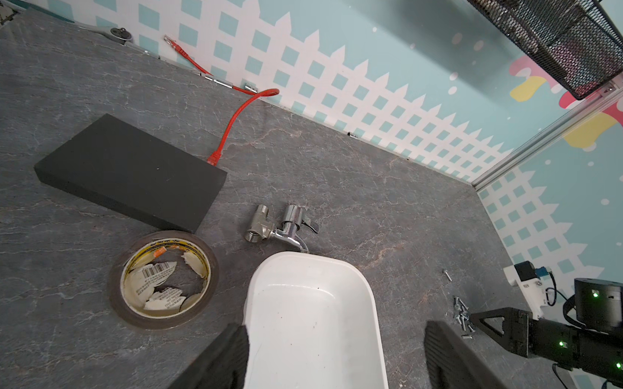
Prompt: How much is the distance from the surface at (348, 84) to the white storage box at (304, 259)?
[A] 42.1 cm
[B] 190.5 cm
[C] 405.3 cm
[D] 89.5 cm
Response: A

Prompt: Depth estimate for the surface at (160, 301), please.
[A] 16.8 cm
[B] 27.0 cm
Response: B

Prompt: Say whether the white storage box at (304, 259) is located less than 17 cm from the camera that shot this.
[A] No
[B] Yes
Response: A

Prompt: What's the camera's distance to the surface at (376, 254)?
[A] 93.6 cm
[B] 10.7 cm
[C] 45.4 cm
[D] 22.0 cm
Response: C

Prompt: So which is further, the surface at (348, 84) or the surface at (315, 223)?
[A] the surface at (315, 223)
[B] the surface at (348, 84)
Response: B

